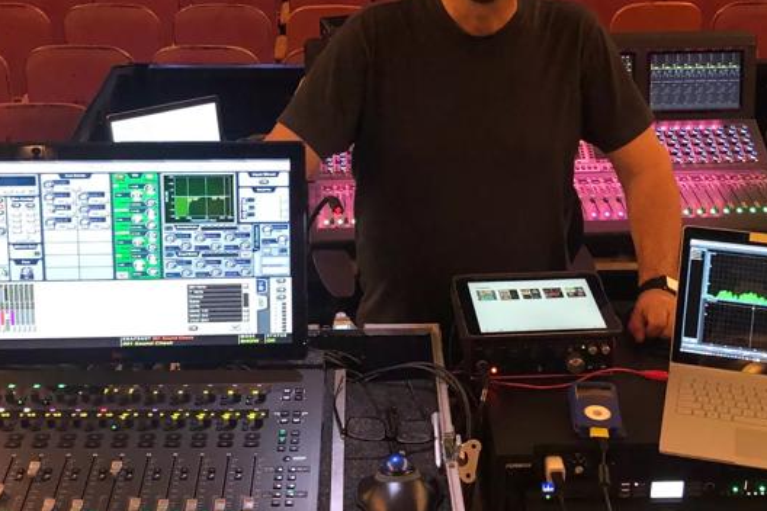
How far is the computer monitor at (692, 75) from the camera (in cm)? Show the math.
Edge pixels: (617, 47), (754, 45)
Real size ≈ 37.4 cm
Size in the image = √((754 − 617)² + (47 − 45)²) = 137 px
Focal length ≈ 1030 px
Depth = focal length × real size ÷ size in the image = 1030 × 37.4 ÷ 137 = 281.2 cm
